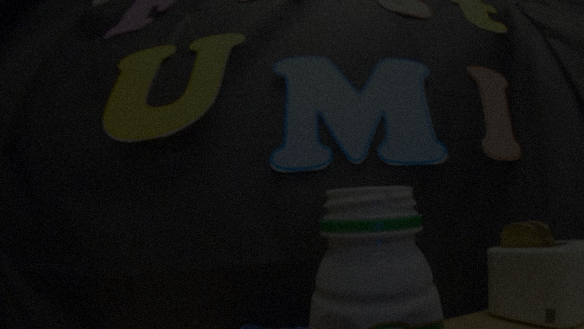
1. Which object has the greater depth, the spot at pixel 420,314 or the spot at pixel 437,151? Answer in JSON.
{"result": "spot at pixel 437,151"}
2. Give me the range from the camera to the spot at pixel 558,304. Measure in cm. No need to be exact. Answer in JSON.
{"result_cm": 26}
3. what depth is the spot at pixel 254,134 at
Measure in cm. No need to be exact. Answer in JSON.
{"result_cm": 59}
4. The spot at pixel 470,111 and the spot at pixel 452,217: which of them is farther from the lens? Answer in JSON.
{"result": "spot at pixel 470,111"}
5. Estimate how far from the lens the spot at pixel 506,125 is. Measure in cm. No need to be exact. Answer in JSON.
{"result_cm": 62}
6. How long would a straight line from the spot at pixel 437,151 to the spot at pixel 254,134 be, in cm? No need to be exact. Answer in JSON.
{"result_cm": 39}
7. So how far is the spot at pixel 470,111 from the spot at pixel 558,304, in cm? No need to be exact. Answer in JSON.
{"result_cm": 55}
